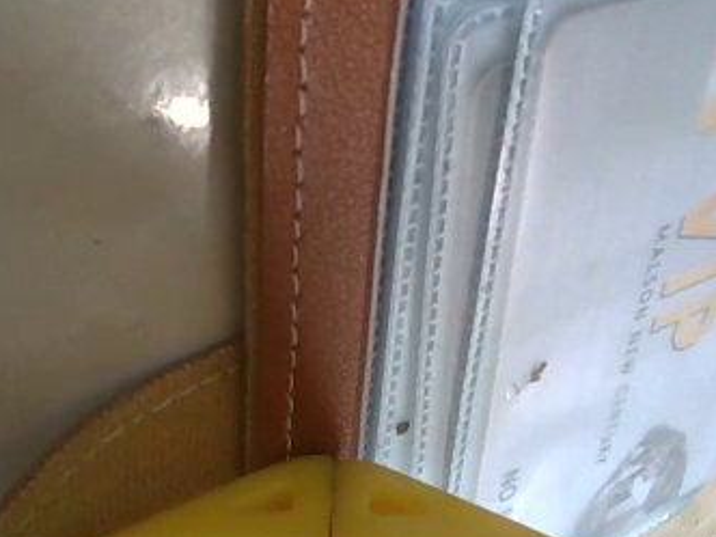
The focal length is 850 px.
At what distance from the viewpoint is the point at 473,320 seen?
0.281ft

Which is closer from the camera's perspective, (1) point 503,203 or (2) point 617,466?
(1) point 503,203

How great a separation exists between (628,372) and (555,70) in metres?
0.05

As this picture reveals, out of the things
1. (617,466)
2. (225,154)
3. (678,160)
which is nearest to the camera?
(225,154)

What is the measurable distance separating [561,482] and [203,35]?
0.08m

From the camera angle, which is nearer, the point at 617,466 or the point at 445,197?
the point at 445,197

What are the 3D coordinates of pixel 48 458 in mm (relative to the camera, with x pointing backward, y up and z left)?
(-74, -16, 27)

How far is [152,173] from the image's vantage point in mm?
66

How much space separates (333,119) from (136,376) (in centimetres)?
3.0

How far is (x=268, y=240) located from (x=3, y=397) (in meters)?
0.03

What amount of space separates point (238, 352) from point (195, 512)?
1.5 cm

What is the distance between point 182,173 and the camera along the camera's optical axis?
6.7cm

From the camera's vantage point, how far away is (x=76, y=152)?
6.1cm

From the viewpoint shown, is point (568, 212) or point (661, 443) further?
point (661, 443)

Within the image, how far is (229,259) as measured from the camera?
75mm

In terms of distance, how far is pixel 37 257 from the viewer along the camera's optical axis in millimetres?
64

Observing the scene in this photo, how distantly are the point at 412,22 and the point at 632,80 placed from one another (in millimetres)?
25

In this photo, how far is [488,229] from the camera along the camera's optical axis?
79 millimetres

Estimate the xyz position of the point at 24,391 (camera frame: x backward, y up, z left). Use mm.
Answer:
(-70, -10, 28)

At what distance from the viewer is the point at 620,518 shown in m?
0.13

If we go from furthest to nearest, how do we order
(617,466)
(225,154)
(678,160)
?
(617,466), (678,160), (225,154)

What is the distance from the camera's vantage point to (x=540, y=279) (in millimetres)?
87

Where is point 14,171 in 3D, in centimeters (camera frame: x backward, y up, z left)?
(-5.9, 0.7, 2.4)
